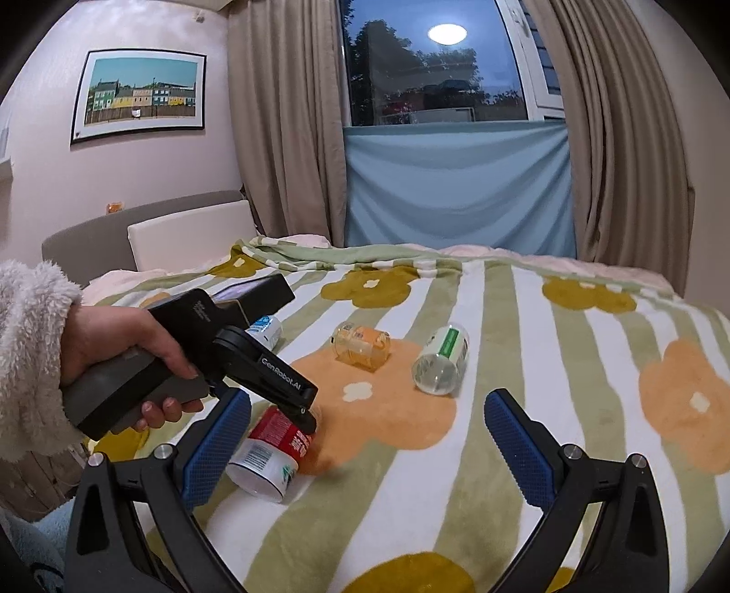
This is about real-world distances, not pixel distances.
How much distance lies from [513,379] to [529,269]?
41.6cm

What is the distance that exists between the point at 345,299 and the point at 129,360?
55.0 centimetres

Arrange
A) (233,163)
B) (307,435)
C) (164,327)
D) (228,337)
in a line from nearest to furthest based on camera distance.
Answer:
(164,327), (228,337), (307,435), (233,163)

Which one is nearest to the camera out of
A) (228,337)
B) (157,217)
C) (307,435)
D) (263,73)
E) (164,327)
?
(164,327)

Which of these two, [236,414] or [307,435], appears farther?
[307,435]

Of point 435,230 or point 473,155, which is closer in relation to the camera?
point 473,155

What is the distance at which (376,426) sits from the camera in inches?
11.67

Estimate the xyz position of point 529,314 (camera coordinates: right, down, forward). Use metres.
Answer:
(0.299, 0.021, 0.452)

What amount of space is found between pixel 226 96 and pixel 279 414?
1.635 metres

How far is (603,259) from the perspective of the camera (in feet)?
2.475

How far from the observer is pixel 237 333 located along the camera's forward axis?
16.2 cm

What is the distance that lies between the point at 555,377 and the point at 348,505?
0.301m

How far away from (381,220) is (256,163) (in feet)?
2.223

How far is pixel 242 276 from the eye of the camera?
833 millimetres

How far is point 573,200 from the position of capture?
0.785m

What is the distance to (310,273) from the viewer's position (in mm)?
844

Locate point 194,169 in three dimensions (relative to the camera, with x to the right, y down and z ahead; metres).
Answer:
(-0.818, -0.643, 1.044)

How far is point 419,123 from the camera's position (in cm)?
102.1

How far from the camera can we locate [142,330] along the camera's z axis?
0.376 ft

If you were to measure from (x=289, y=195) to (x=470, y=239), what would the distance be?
0.816 meters

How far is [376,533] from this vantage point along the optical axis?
17.0 cm

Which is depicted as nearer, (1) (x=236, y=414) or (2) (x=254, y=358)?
(1) (x=236, y=414)

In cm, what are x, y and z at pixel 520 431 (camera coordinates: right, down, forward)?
(5.2, 4.3, 7.7)
